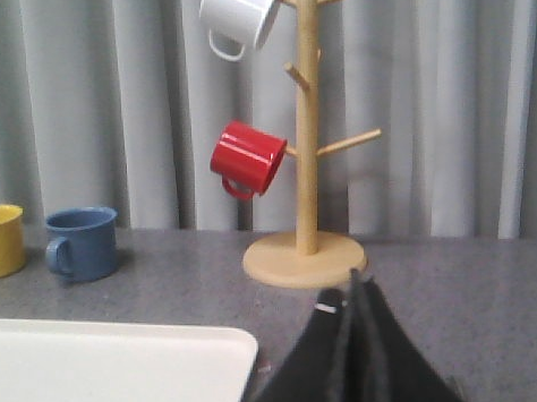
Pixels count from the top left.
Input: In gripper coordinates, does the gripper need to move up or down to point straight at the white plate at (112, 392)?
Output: Down.
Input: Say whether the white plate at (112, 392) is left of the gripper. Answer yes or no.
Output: yes
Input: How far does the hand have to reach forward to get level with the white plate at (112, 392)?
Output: 0.255 m forward.
